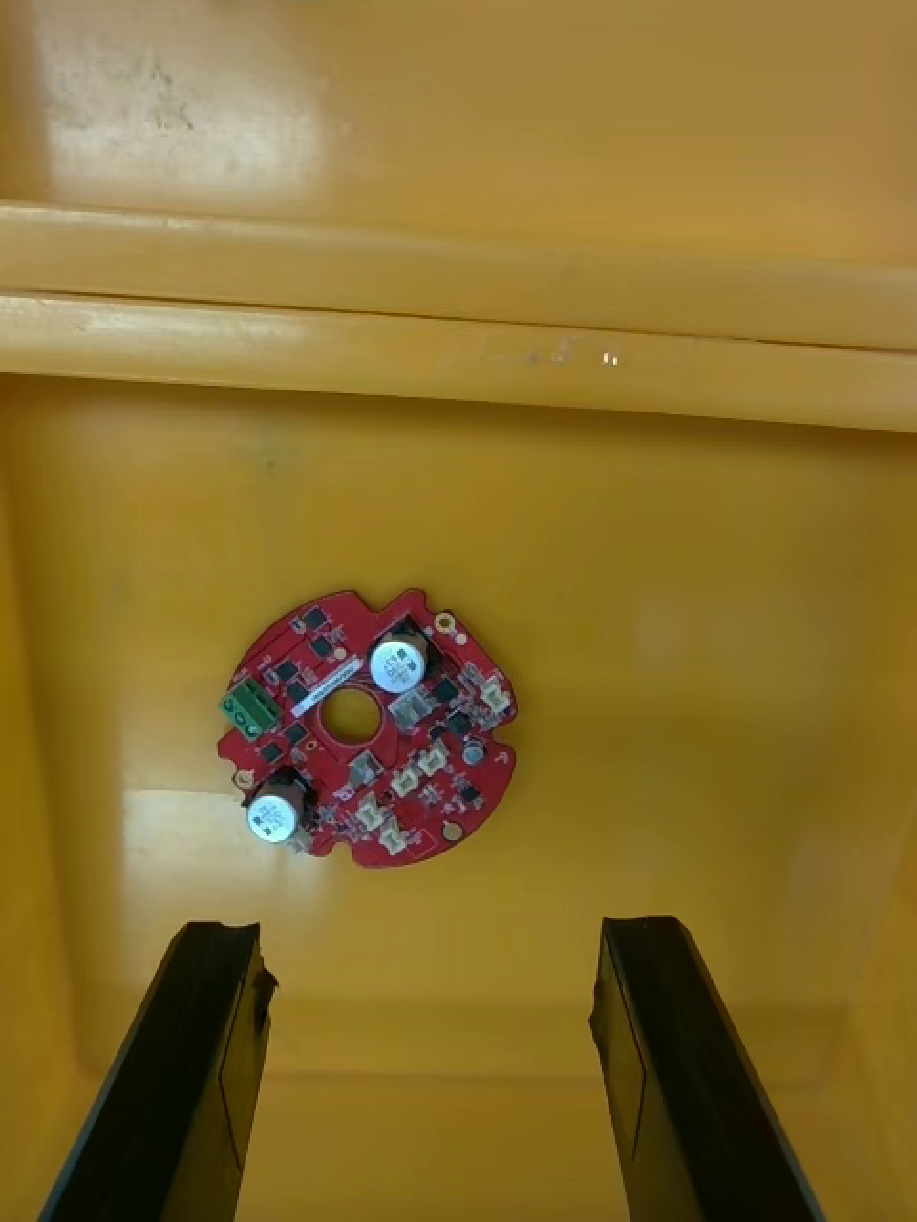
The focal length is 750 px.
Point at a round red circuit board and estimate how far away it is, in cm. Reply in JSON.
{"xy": [369, 730], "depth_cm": 24.1}
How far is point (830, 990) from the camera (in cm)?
29.0
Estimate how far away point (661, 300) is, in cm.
14.4
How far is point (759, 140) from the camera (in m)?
0.191
